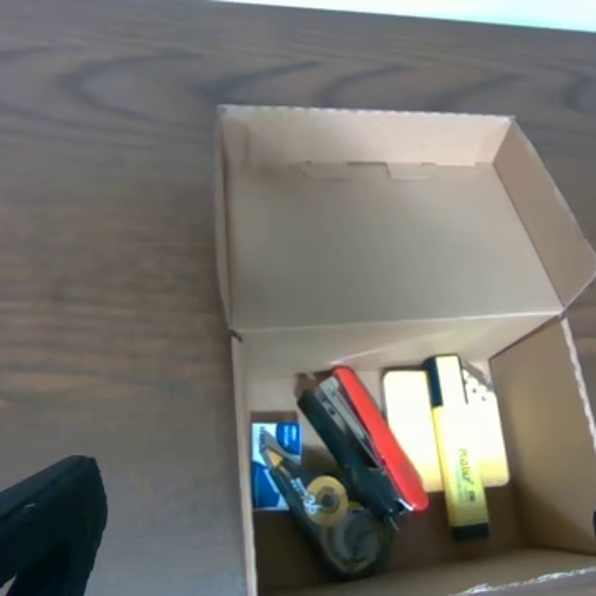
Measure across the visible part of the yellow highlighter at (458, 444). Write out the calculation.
Actual size: about 11.3 cm
Opposite edges: (444, 357), (473, 538)
Apparent size = sqrt((473 - 444)^2 + (538 - 357)^2) = 183 px
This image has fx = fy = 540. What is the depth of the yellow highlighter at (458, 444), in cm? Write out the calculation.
Distance from the camera = focal length * actual size / apparent size = 540 * 11.3 / 183 = 33.3 cm
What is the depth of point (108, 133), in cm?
40.8
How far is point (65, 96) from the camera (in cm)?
41.2
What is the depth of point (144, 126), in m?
0.416
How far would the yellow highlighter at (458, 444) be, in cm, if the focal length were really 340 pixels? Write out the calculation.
Distance from the camera = focal length * actual size / apparent size = 340 * 11.3 / 183 = 21.0 cm
